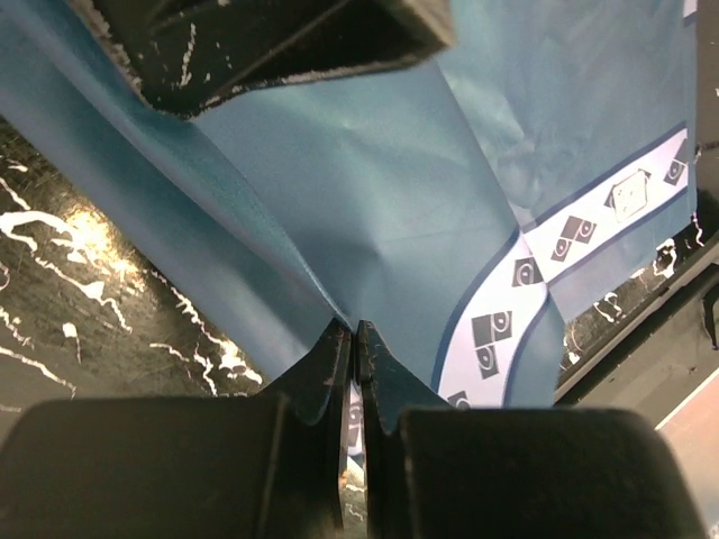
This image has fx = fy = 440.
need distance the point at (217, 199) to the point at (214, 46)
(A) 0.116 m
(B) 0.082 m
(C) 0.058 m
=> B
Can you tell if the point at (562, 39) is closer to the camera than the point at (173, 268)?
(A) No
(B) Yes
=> A
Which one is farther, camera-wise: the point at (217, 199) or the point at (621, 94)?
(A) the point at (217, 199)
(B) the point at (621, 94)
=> B
